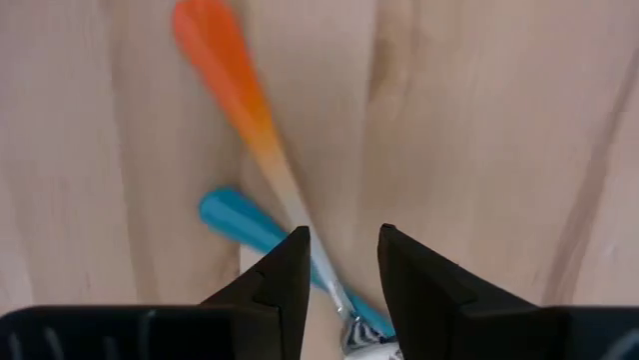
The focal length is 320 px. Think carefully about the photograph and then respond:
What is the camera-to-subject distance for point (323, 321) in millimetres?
139

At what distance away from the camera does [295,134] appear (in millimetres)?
117

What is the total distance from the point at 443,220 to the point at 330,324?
0.213ft

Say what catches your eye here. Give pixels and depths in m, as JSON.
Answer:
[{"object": "orange fork", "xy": [235, 95], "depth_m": 0.111}]

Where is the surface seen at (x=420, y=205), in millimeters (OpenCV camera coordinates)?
(39, 9, 124)

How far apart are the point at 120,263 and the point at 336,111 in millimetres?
109

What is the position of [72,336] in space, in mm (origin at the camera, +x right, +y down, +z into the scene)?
(-27, 17, 35)

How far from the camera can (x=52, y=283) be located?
138 millimetres

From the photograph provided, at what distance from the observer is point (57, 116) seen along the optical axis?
4.65 inches

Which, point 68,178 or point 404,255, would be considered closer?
point 404,255

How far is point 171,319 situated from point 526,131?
125mm

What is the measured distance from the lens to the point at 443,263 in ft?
0.254

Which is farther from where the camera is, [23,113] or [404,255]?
[23,113]

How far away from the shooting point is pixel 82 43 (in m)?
0.111

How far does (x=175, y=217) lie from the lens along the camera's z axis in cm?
12.8

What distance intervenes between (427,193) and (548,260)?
0.058 meters

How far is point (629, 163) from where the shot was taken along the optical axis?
0.384 feet

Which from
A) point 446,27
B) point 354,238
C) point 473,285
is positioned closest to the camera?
point 473,285
